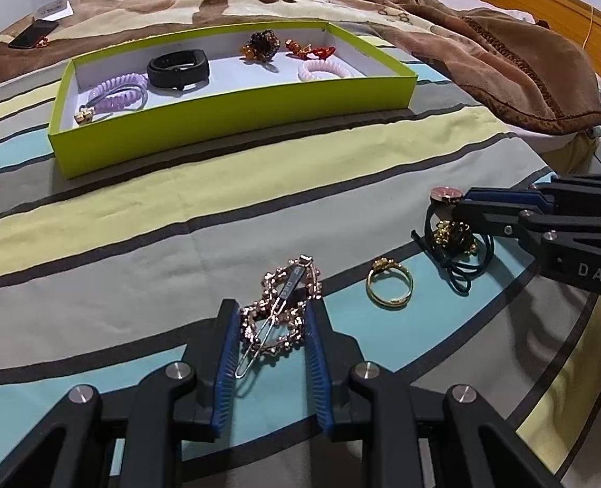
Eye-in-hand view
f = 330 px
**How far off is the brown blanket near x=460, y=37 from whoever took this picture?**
71.9 cm

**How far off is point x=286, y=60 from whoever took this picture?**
28.4 cm

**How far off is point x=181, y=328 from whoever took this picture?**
12.0 cm

